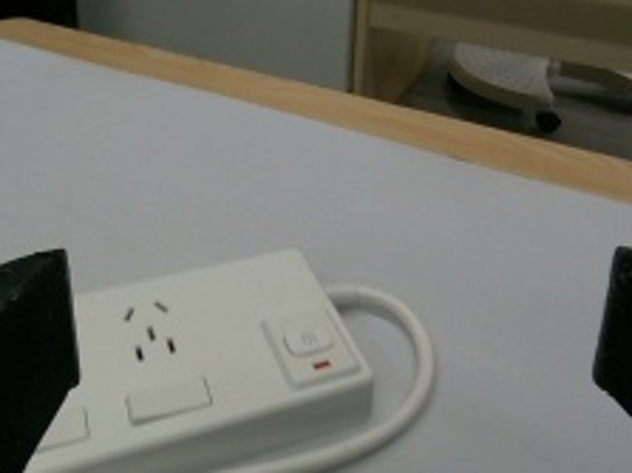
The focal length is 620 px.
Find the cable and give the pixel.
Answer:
(420,392)

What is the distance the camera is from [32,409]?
0.259ft

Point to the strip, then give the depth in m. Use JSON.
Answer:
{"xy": [151, 375], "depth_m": 0.228}

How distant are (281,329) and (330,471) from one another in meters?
0.06

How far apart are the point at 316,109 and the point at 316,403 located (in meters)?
0.33

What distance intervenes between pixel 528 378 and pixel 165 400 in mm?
152

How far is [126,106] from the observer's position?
1.523ft

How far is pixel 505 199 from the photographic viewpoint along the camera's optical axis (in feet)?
1.24

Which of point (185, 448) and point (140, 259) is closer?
point (185, 448)

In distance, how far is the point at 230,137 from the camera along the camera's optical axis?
16.86 inches

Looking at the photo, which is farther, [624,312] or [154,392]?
[154,392]

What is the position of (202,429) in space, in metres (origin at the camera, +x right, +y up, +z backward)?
(-0.040, -0.067, -0.212)

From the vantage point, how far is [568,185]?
429 millimetres

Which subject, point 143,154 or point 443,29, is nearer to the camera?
point 143,154

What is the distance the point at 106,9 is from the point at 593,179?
1.65 meters

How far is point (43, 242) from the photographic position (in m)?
0.33

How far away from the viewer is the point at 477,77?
1817 millimetres

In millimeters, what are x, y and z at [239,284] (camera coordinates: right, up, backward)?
(-34, -21, -271)

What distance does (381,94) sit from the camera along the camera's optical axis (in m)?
1.75
